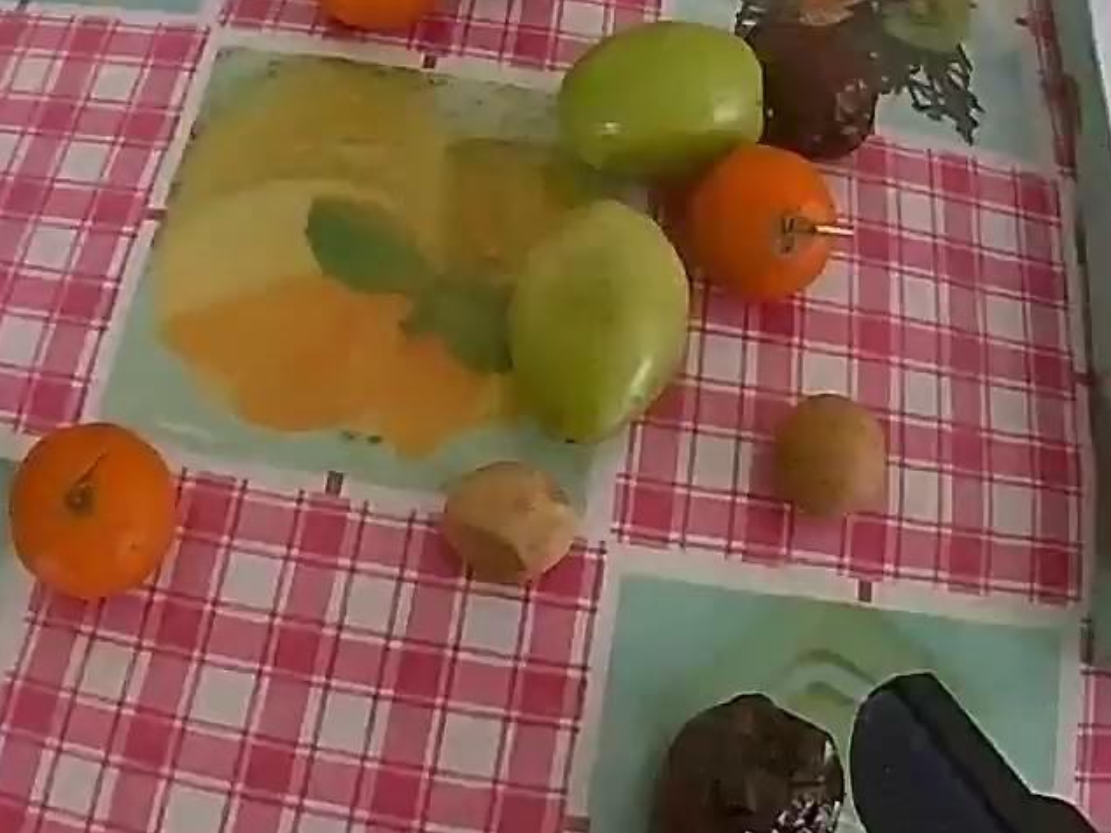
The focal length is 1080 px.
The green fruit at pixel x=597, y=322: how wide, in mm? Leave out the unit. 44
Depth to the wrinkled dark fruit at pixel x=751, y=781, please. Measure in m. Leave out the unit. 0.181
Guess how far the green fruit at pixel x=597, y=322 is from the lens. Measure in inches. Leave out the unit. 8.5
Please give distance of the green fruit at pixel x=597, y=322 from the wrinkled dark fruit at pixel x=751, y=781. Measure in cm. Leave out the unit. 9.6
